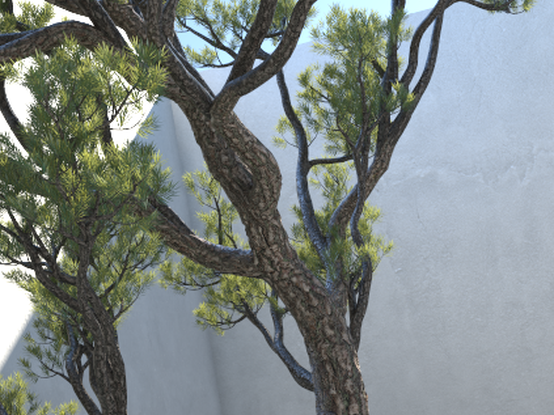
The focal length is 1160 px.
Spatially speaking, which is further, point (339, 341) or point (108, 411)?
point (339, 341)

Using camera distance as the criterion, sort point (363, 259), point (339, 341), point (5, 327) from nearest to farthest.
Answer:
point (339, 341)
point (363, 259)
point (5, 327)

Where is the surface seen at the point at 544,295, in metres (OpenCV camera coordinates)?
(1.29, 0.42, 5.49)

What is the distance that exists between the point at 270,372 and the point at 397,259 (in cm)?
90

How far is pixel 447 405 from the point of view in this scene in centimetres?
563

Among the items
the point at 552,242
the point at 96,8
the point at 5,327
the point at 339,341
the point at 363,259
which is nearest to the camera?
the point at 96,8

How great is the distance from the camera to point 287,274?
2.89m

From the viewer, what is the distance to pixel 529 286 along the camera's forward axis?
552cm

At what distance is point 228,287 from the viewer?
387 cm

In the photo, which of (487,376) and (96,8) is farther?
(487,376)

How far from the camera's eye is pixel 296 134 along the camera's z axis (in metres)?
3.41

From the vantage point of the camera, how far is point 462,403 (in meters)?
5.60

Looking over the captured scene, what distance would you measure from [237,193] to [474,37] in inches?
127

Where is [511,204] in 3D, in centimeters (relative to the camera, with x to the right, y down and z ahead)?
(114, -1, 560)

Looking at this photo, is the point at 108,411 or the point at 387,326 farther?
the point at 387,326

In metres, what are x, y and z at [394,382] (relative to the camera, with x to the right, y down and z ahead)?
(0.59, 0.88, 5.75)

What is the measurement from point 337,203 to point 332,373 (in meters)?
0.91

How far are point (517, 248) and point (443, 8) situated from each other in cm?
244

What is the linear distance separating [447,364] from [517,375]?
358 mm

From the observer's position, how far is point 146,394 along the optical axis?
5438mm

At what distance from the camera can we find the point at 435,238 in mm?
5729

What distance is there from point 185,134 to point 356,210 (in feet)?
10.9

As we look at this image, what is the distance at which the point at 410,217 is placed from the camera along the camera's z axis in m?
5.79
